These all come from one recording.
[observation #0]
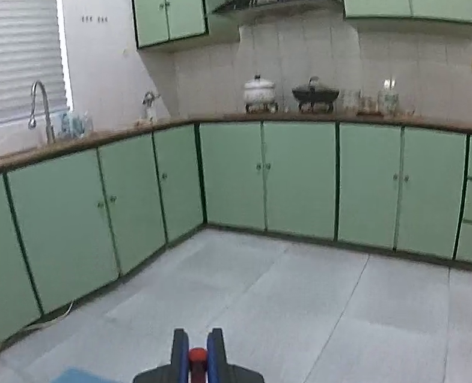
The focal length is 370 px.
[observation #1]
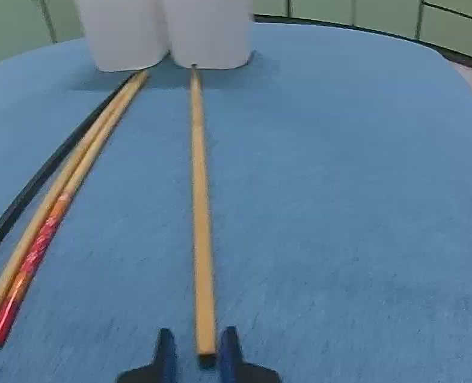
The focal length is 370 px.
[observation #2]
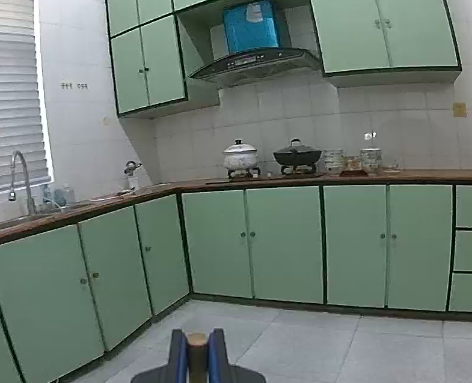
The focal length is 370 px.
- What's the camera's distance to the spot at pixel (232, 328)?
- about 196 cm
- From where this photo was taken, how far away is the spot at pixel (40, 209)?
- about 193 cm
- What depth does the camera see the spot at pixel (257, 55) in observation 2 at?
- about 209 cm
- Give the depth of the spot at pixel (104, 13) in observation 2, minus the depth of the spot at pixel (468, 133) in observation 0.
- 94 cm
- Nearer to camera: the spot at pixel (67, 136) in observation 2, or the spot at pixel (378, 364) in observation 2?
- the spot at pixel (378, 364) in observation 2
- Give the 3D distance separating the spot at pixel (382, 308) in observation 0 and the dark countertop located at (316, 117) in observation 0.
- about 108 cm
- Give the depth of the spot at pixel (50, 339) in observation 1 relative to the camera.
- about 12 cm
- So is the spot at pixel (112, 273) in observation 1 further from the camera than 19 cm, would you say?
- nope
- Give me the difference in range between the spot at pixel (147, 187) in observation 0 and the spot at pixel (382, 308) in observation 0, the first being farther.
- about 52 cm
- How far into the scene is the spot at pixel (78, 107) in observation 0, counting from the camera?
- about 219 cm
